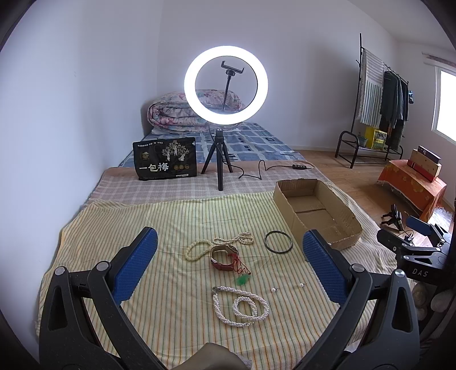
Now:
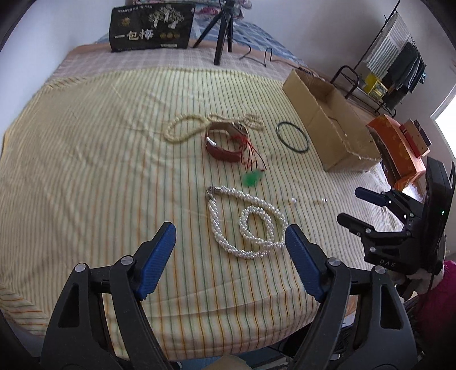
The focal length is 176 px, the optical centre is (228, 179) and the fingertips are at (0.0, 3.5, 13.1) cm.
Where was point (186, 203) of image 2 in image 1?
[199, 297]
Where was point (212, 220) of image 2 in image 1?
[214, 305]
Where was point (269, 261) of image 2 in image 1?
[253, 328]
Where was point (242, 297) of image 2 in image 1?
[233, 348]
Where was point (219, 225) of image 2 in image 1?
[219, 308]
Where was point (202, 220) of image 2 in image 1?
[209, 306]
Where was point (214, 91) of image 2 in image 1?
[217, 217]
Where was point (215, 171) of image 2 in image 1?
[217, 277]
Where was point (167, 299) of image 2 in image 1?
[185, 347]
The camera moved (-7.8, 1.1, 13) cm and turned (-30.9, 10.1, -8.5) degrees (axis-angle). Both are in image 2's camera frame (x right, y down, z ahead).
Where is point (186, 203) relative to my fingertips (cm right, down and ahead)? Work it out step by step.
Same point in image 1: (199, 297)
Lens distortion: too large to triangulate
Estimated depth ~ 18.8 cm
Right of the camera = (x - centre x) * depth / focal length = (186 - 228) * 18.8 / 176 = -4.5 cm
Down from the camera = (y - centre y) * depth / focal length = (203 - 179) * 18.8 / 176 = 2.6 cm
From the fingertips = (right, down, depth) - fingertips = (-4.5, 2.6, 18.8) - (0.0, 3.5, 13.1) = (-4.5, -0.9, 5.7) cm
Would the fingertips close on that exact spot? no
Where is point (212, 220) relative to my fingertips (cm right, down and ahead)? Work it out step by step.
Same point in image 1: (214, 305)
Lens distortion: too large to triangulate
Estimated depth ~ 18.1 cm
Right of the camera ~ -1.8 cm
Down from the camera ~ 4.3 cm
From the fingertips = (right, down, depth) - fingertips = (-1.8, 4.3, 18.1) - (0.0, 3.5, 13.1) = (-1.8, 0.8, 5.0) cm
Would the fingertips close on that exact spot? no
